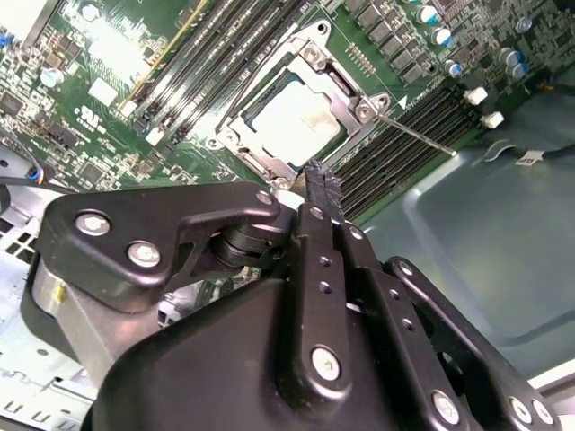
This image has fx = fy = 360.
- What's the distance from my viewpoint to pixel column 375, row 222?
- 257 mm
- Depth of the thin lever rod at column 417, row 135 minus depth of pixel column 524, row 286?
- 67 mm
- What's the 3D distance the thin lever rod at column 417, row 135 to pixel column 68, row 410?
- 301 mm
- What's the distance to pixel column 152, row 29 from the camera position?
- 193 mm
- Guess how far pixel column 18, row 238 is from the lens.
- 262 mm
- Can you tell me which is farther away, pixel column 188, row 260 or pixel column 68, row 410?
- Pixel column 68, row 410
